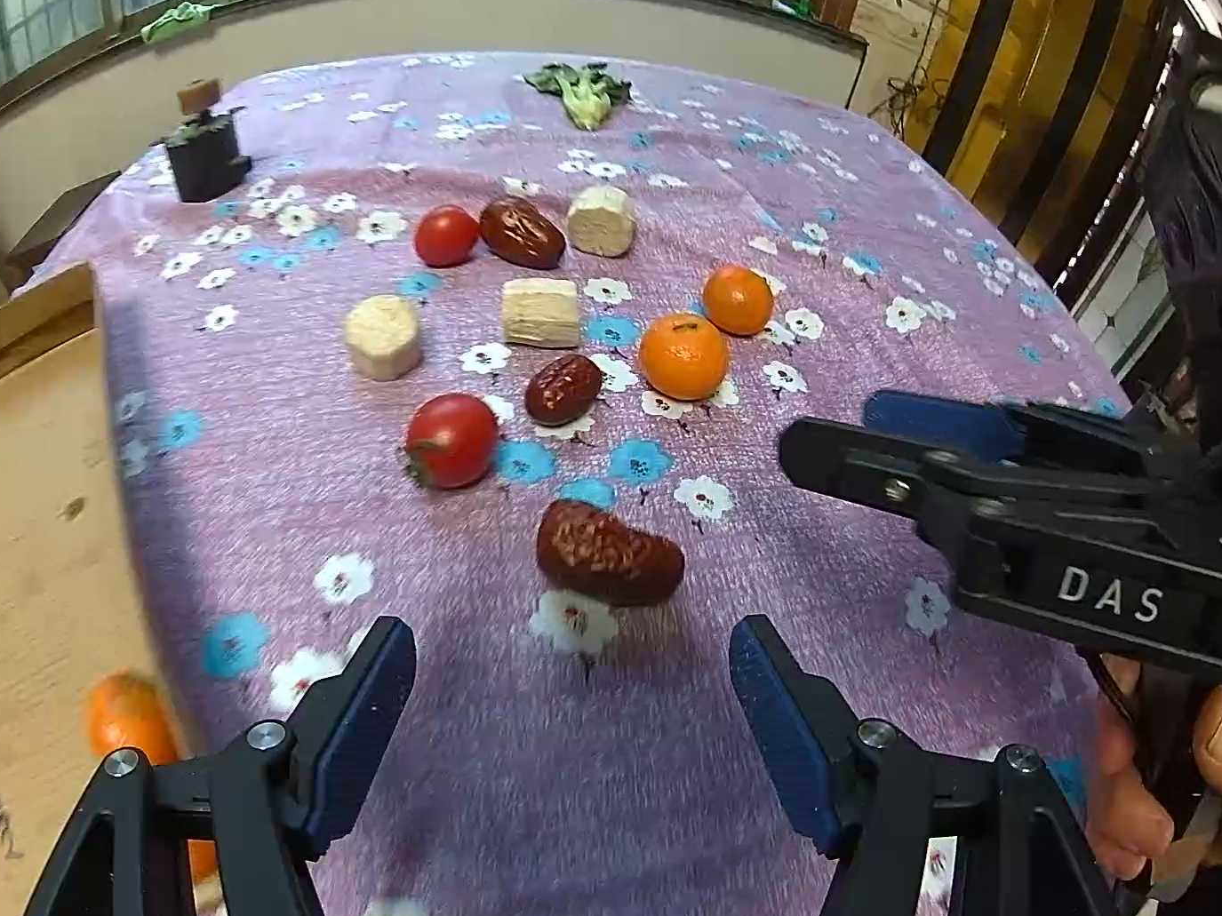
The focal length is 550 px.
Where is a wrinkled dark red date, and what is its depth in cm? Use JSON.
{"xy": [590, 553], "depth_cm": 15.2}
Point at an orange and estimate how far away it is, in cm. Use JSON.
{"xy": [679, 353], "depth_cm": 20.2}
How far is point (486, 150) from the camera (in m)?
0.346
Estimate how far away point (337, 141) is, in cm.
35.4
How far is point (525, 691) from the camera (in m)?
0.148
